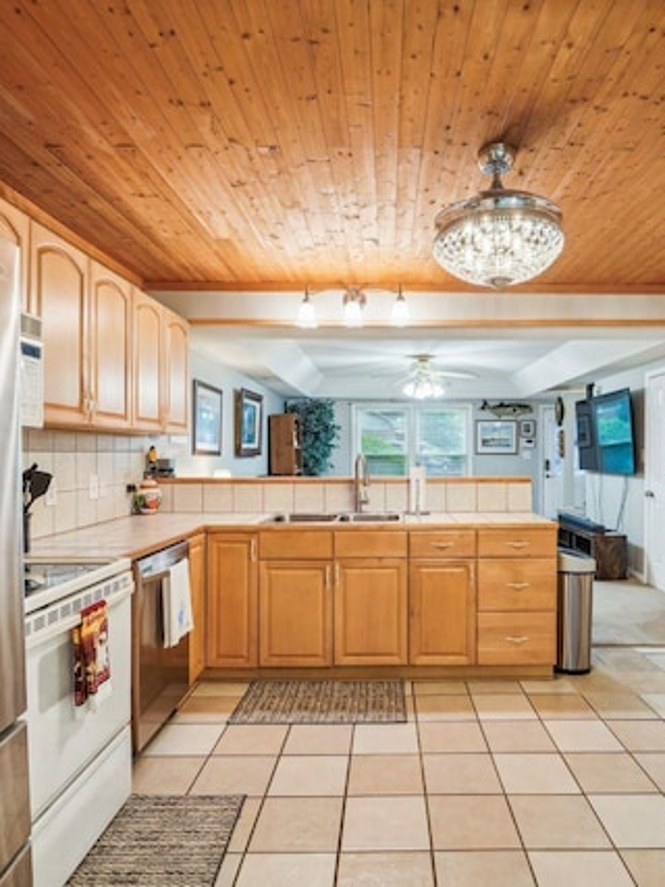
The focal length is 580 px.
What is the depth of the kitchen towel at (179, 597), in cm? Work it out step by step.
Edge pixels: (176, 562), (179, 643)
True size ≈ 36.5 cm
Size in pixels = √((179 − 176)² + (643 − 562)²) = 81 px
Distance = focal length × true size ÷ size in pixels = 580 × 36.5 ÷ 81 = 261.4 cm
